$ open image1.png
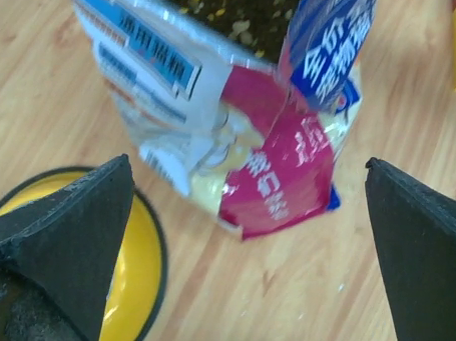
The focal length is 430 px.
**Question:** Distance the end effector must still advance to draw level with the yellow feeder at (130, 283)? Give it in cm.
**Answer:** 5.0 centimetres

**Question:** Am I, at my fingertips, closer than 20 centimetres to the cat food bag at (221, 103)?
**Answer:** Yes

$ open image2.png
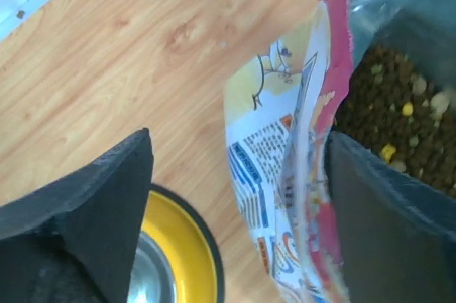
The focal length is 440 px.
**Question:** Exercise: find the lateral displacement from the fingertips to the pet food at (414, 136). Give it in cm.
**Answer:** Right 12.9 centimetres

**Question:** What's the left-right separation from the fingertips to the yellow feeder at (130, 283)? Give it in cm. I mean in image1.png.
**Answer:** Left 11.2 centimetres

